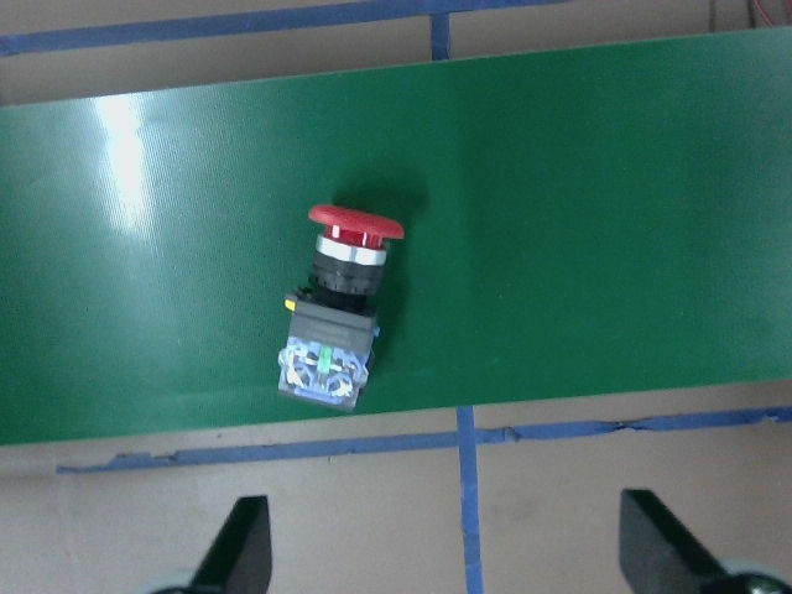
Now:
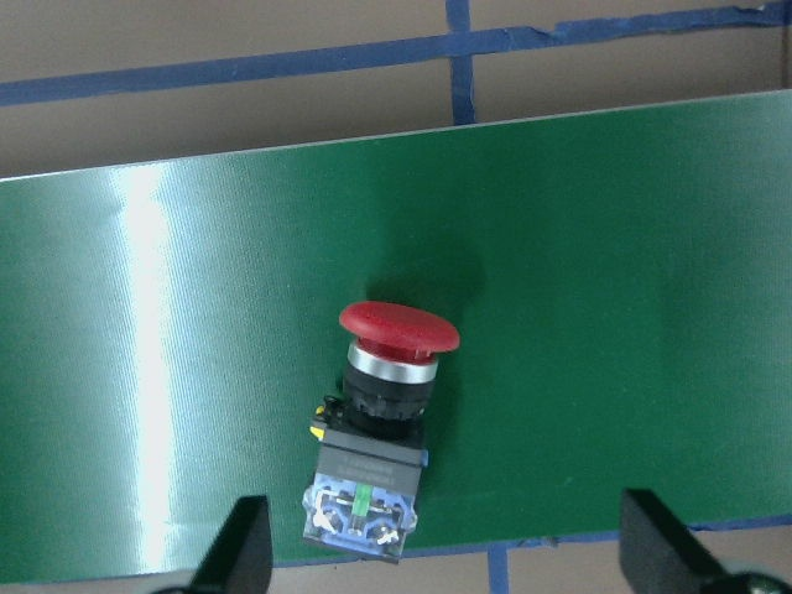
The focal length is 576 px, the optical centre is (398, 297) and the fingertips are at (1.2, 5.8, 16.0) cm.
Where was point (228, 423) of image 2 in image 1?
[219, 310]
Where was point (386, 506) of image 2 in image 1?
[344, 365]
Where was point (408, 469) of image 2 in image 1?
[362, 333]
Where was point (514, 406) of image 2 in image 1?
[453, 298]
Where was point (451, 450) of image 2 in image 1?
[400, 334]
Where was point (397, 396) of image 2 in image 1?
[352, 273]
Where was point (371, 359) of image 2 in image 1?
[333, 244]
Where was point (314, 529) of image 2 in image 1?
[288, 384]
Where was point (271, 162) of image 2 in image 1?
[259, 91]
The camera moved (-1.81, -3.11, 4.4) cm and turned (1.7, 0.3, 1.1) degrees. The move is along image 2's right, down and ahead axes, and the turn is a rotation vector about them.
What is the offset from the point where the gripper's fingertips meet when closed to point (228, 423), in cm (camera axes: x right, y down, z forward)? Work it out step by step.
Match in image 1: (219, 310)
Lens distortion: small
Corrected for the turn = (219, 310) rotated by (-1.7, -0.3, -1.1) degrees = (216, 331)
Parallax in y = 331 - 423 = -92 px
Pixels from centre = 331 - 297 = 34 px
Depth = (focal length * move down - pixels from centre * move ahead) / parallax = (576 * (-3.11) - 34 * 4.4) / (-92) = (-1791.36 - 149.6) / (-92) = -1940.96 / (-92) = 21.1 cm
Right of the camera = (x - centre x) * depth / focal length = (228 - 398) * 21.1 / 576 = -6.2 cm
Down from the camera = (y - centre y) * depth / focal length = (423 - 297) * 21.1 / 576 = 4.6 cm
Offset = (right, down, depth) - fingertips = (-6.2, 4.6, 21.1) - (1.2, 5.8, 16.0) = (-7.4, -1.2, 5.1) cm
If I closed now, would that point be between the fingertips? no
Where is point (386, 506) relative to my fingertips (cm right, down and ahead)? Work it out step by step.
Match in image 1: (344, 365)
Lens distortion: small
Corrected for the turn = (344, 365) rotated by (-1.7, -0.3, -1.1) degrees = (342, 383)
Parallax in y = 383 - 506 = -123 px
Pixels from centre = 383 - 297 = 86 px
Depth = (focal length * move down - pixels from centre * move ahead) / parallax = (576 * (-3.11) - 86 * 4.4) / (-123) = (-1791.36 - 378.4) / (-123) = -2169.76 / (-123) = 17.6 cm
Right of the camera = (x - centre x) * depth / focal length = (386 - 398) * 17.6 / 576 = -0.4 cm
Down from the camera = (y - centre y) * depth / focal length = (506 - 297) * 17.6 / 576 = 6.4 cm
Offset = (right, down, depth) - fingertips = (-0.4, 6.4, 17.6) - (1.2, 5.8, 16.0) = (-1.6, 0.6, 1.6) cm
If I closed now, would that point be between the fingertips? no
